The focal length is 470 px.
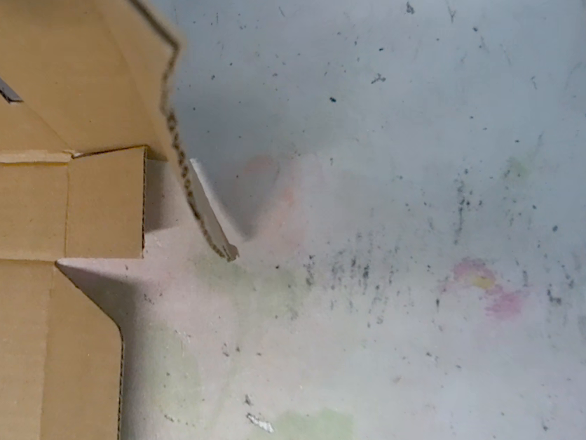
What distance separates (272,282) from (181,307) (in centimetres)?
4.1

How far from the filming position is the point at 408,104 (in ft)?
0.74

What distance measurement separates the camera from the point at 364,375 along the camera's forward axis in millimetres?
212

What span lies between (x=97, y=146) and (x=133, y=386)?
0.333 feet

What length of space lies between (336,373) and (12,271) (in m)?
0.15

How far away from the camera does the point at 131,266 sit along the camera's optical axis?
20.7cm

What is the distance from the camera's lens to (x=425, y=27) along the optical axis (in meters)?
0.23

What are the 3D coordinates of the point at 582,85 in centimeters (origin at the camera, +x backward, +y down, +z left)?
(-23.1, -5.2, -11.1)

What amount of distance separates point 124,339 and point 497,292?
155 mm

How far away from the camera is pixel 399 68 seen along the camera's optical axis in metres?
0.23

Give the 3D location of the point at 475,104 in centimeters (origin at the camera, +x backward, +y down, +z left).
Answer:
(-22.7, -4.6, -7.2)

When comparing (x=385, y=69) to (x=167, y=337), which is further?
(x=385, y=69)

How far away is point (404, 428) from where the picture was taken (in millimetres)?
211

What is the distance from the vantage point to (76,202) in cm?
19.9

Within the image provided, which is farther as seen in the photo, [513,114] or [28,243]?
[513,114]

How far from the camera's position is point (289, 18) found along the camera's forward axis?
8.91 inches

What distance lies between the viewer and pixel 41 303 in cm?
19.9

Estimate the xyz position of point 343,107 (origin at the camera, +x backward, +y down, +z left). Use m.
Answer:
(-0.223, -0.047, -0.020)

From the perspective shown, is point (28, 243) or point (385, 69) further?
point (385, 69)

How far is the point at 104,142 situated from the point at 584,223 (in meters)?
0.20
